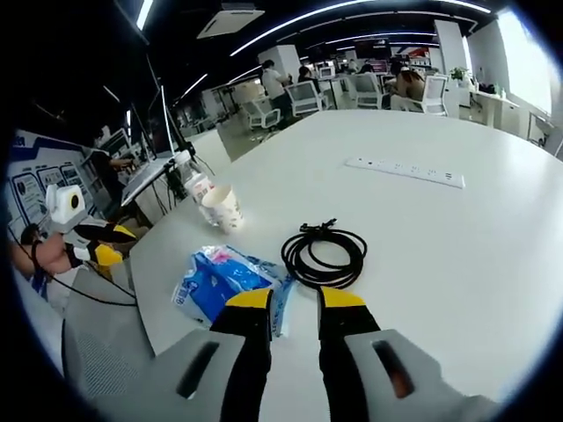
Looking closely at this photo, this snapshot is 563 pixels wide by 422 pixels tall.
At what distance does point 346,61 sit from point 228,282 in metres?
3.907

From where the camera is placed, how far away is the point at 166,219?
0.507 metres

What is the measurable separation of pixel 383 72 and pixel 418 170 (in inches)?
121.61

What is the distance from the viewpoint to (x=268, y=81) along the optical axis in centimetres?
308.1

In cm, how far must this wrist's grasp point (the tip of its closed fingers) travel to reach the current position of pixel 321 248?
14.9

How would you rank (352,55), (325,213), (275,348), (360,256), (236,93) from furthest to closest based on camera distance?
1. (236,93)
2. (352,55)
3. (325,213)
4. (360,256)
5. (275,348)

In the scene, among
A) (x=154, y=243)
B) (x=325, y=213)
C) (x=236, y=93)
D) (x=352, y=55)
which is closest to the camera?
(x=325, y=213)

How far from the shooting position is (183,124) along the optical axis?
13.952 ft

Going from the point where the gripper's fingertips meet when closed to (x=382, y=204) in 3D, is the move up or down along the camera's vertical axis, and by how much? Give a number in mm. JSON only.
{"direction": "up", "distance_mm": 58}

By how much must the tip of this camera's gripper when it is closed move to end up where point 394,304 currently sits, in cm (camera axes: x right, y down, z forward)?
(11.1, 6.1, 4.3)

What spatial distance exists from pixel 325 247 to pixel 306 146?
424 millimetres

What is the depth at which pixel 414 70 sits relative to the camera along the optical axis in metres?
1.478

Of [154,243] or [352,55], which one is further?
[352,55]

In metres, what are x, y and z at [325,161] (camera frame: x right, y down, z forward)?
(0.096, -0.120, 0.484)

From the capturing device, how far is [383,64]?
6.873 ft

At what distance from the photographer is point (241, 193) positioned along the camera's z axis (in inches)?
18.69

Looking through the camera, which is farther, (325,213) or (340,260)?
(325,213)

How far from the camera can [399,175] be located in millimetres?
349

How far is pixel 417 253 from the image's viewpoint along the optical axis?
0.208m

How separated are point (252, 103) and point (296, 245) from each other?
312.5cm

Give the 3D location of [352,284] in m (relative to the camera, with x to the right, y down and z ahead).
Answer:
(0.079, 0.100, 0.212)

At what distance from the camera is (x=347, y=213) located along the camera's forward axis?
1.026 ft

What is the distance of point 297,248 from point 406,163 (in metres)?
0.334

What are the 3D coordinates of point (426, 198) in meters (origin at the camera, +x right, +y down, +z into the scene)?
(0.250, -0.014, 0.275)

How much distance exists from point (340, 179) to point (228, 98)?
531.8 centimetres

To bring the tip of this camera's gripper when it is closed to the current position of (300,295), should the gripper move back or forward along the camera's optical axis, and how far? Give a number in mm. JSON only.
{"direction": "forward", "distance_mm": 93}

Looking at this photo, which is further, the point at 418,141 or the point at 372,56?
the point at 372,56
